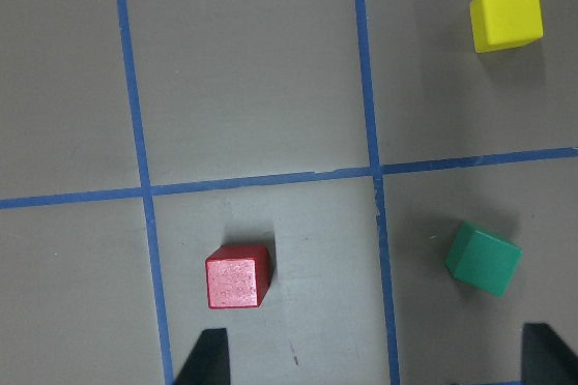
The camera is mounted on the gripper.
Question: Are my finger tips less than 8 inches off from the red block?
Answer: No

